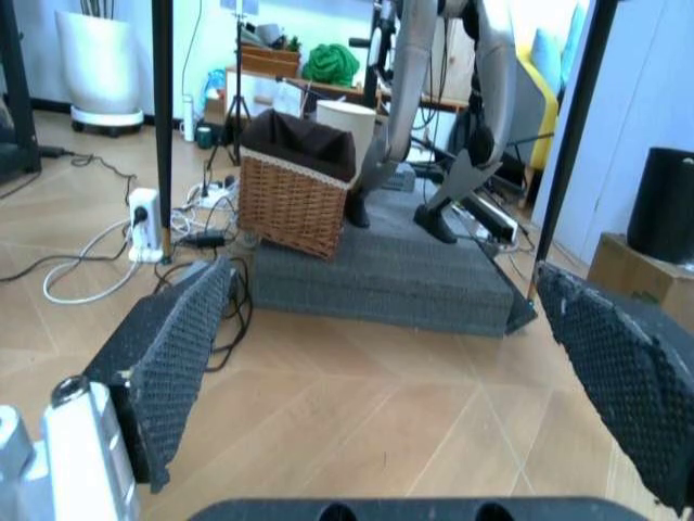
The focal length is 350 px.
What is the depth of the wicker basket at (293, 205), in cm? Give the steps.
Real span ≈ 28.6 cm
Opposite edges: (241, 188), (341, 222)
Span in pixels = sqrt((341 - 241)^2 + (222 - 188)^2) = 106 px
Depth = focal length * real span / span in pixels = 350 * 28.6 / 106 = 94.4 cm
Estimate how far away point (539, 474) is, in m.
0.701
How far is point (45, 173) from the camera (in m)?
1.537
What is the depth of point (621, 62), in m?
1.459
